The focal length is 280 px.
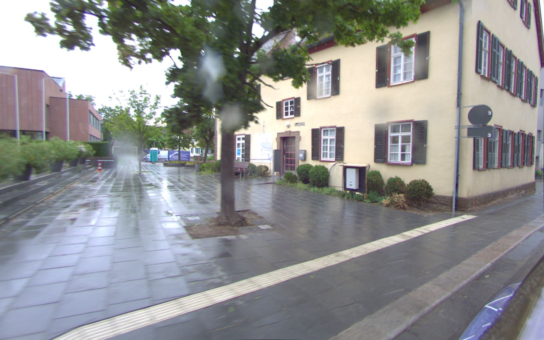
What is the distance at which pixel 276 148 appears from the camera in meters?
13.5

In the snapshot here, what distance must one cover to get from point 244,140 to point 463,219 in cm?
1387

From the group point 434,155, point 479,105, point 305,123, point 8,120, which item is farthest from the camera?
point 8,120

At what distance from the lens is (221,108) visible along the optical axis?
6019 mm

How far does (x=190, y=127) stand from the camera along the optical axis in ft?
16.9

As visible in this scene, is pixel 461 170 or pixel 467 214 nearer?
pixel 467 214

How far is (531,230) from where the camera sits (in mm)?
6745

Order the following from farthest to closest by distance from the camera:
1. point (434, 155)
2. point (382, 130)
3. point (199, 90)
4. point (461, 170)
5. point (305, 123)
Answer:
1. point (305, 123)
2. point (382, 130)
3. point (434, 155)
4. point (461, 170)
5. point (199, 90)

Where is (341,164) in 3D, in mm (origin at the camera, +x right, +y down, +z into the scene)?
(3170, -89, 12152)

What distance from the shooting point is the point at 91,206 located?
757 cm

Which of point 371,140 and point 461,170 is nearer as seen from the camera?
point 461,170

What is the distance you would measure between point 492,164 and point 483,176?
0.77 metres

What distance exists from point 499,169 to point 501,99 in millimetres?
2598

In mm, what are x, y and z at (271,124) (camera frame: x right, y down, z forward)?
(208, -2397, 16668)

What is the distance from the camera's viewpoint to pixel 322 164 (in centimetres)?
1276

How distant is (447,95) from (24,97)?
1592 inches

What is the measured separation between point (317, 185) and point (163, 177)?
8.97m

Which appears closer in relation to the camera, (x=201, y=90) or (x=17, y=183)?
(x=201, y=90)

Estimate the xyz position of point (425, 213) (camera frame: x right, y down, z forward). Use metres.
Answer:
(4.59, 1.31, 8.21)

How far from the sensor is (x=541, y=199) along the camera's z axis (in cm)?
1247

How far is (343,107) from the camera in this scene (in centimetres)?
1260

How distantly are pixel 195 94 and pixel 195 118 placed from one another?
3.02 ft

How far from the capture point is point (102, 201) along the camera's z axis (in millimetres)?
8346
